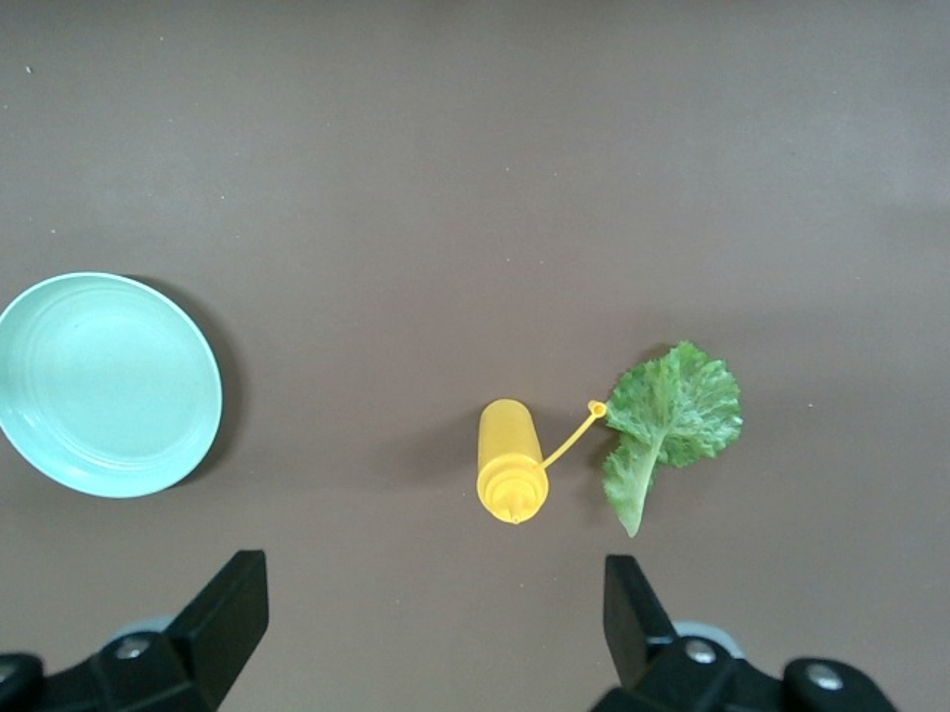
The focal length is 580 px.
> In the image, does the gripper appear to the left of the yellow squeeze bottle seen at (512, 478)? (yes/no)
yes
> Which direction, right or left, gets the lettuce leaf seen at (674, 411) over to the yellow squeeze bottle seen at (512, 478)?
left
